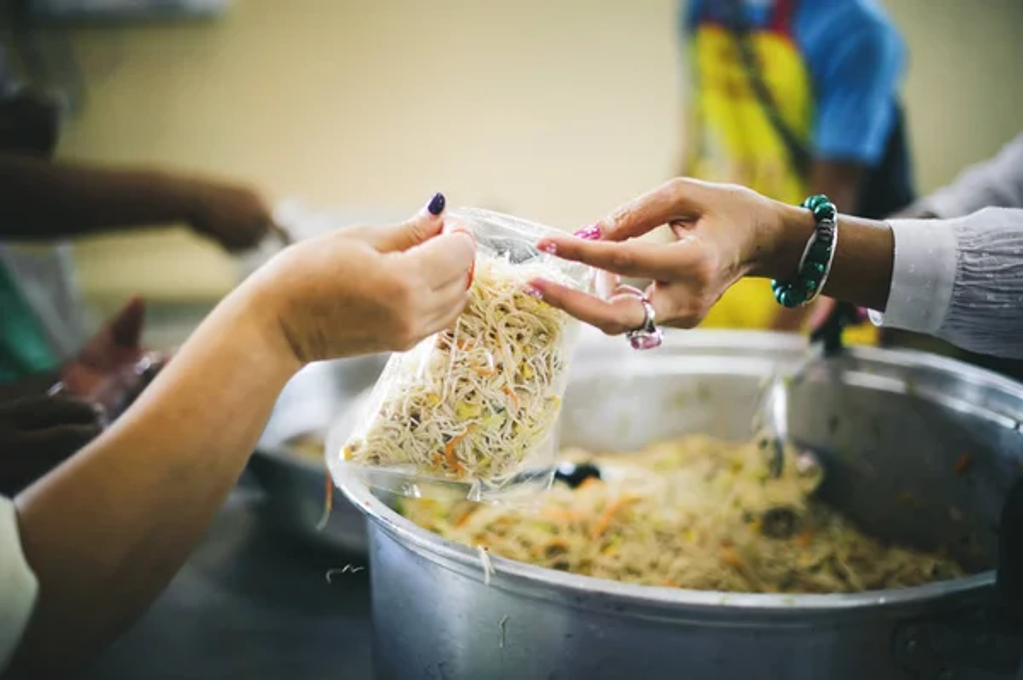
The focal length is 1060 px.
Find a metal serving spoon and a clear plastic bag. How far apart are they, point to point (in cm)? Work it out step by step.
Metal serving spoon: at (783, 382), depth: about 99.1 cm
Clear plastic bag: at (474, 382), depth: about 69.4 cm
Difference across the image: about 27.8 cm
Depth difference = 99.1 - 69.4 = 29.7 cm
Total distance = sqrt(difference across the image^2 + depth difference^2) = sqrt(27.8^2 + 29.7^2) = 40.7 cm
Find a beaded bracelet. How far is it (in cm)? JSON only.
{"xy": [812, 256], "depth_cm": 72.8}
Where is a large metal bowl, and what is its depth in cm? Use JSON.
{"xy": [307, 472], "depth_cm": 92.3}
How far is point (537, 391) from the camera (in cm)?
71.4
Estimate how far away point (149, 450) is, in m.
0.611
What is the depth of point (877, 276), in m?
0.743
